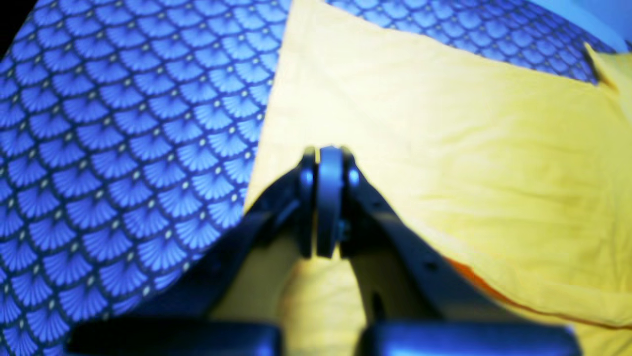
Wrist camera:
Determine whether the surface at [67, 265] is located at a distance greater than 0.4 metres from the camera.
No

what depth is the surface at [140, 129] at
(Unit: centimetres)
22.6 centimetres

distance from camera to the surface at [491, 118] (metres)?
0.301 metres

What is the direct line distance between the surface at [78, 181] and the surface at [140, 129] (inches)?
2.4 inches

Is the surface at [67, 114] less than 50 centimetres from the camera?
Yes

